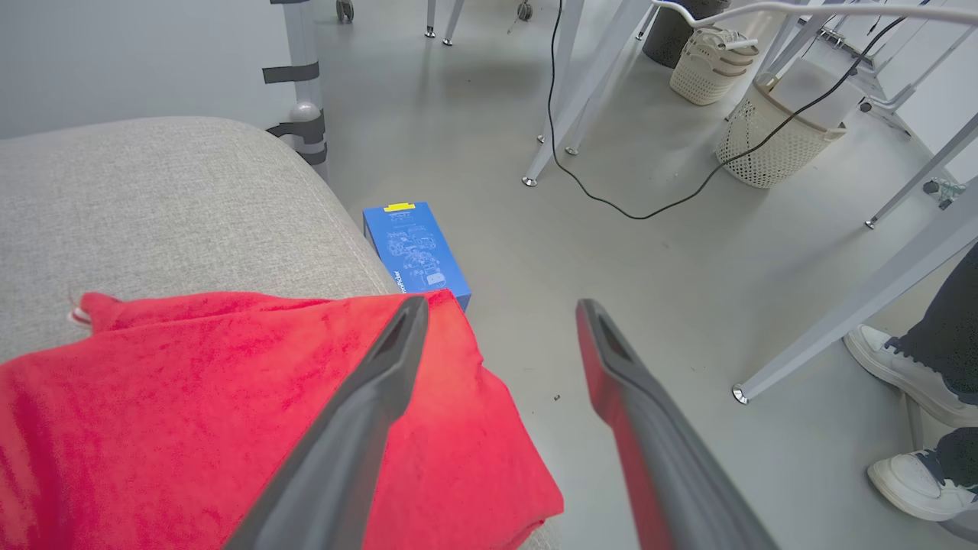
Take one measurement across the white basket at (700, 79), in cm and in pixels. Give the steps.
True size: about 34.1 cm
Opposite edges: (674, 70), (728, 89)
Size in pixels = sqrt((728 - 674)^2 + (89 - 70)^2) = 57 px
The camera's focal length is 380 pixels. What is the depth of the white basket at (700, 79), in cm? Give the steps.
Depth = focal length * true size / size in pixels = 380 * 34.1 / 57 = 227.3 cm
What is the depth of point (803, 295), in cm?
142.5
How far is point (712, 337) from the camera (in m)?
1.190
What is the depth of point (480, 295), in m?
1.078
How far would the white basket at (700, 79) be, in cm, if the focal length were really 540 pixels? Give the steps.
Depth = focal length * true size / size in pixels = 540 * 34.1 / 57 = 323.1 cm
